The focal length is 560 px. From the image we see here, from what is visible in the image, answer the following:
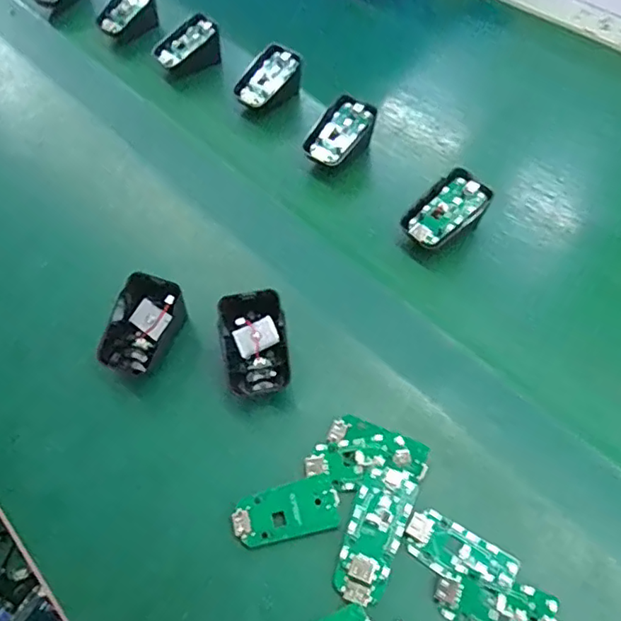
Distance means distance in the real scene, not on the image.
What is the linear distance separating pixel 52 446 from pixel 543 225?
0.86 metres

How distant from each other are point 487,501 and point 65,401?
295mm

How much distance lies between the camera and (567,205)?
3.117ft

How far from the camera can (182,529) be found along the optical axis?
0.35 metres

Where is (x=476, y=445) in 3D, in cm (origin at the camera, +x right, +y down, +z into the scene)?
(10.6, 8.7, 35.9)

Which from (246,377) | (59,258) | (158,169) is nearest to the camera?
(246,377)

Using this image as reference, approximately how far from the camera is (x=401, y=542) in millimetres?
327

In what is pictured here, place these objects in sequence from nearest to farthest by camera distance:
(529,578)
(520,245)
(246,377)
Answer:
1. (529,578)
2. (246,377)
3. (520,245)

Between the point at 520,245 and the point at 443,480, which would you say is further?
the point at 520,245

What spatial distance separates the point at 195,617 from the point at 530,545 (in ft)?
0.65

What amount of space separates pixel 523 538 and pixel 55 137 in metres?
0.52

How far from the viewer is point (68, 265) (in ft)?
1.43

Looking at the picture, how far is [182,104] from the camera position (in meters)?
0.60

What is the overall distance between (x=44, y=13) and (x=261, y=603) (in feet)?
2.37

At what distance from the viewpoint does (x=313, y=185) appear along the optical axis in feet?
1.70

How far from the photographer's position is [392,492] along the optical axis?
0.34 meters

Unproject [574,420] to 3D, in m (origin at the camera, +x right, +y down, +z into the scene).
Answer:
(0.454, 0.189, 0.964)

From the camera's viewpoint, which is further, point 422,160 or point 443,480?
point 422,160

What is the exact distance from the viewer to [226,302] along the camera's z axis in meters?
0.38

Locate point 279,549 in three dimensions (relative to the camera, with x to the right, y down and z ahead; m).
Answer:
(-0.019, 0.141, 0.332)

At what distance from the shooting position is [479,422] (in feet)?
1.20

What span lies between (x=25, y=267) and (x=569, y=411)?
2.934 ft

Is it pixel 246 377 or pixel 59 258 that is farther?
pixel 59 258
